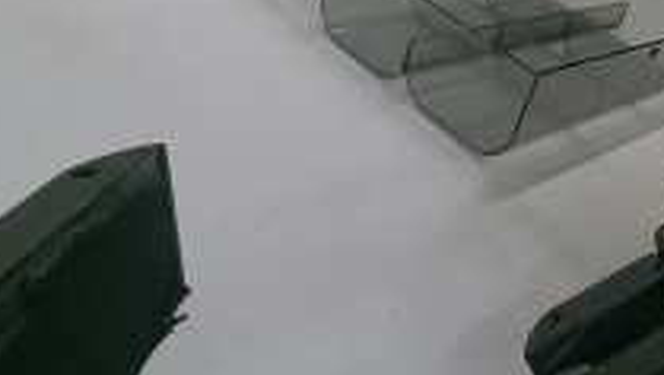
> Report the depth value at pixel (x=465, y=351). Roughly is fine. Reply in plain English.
Along the camera's viewing axis, pixel (x=465, y=351) is 19 cm out.
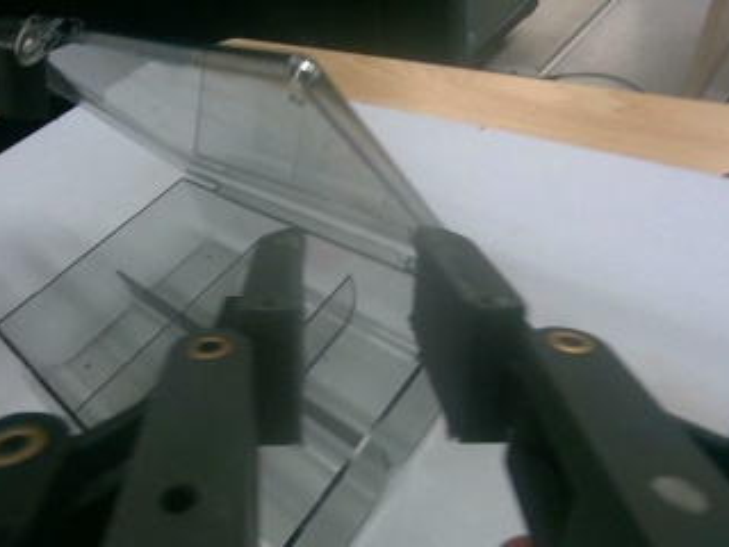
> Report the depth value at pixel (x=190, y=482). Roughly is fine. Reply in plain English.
Along the camera's viewing axis, pixel (x=190, y=482) is 5 cm out.
